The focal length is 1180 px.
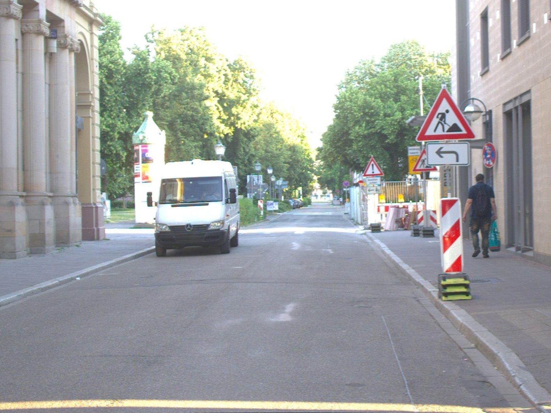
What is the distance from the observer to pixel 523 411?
342 inches

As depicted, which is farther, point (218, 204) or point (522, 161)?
point (218, 204)

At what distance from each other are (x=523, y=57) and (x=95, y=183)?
649 inches

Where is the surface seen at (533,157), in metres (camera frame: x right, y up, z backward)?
(5.55, 1.05, -25.30)

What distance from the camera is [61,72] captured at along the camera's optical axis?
32876 millimetres

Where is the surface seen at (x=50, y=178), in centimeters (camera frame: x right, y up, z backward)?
(-573, 72, -3014)

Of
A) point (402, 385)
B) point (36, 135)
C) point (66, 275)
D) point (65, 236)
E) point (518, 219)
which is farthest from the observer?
point (65, 236)

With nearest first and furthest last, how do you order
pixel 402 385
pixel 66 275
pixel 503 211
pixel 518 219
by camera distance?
pixel 402 385, pixel 66 275, pixel 503 211, pixel 518 219

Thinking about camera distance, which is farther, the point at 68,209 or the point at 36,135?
the point at 68,209

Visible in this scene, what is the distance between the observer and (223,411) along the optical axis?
848 cm

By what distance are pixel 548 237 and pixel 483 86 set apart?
1047 cm

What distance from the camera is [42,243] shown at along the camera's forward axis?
2994 centimetres

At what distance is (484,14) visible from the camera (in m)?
32.0

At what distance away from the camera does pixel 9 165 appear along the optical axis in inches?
1073

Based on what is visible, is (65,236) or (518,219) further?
(65,236)

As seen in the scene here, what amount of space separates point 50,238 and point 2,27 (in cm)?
564

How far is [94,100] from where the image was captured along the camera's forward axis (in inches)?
1470

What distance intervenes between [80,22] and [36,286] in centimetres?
1473

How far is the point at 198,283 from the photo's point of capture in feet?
67.5

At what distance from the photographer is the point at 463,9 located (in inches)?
1468

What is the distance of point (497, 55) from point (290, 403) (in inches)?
911

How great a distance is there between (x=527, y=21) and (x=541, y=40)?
1.71 metres

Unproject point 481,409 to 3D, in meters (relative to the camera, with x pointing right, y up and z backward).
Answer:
(1.53, -1.50, -8.76)
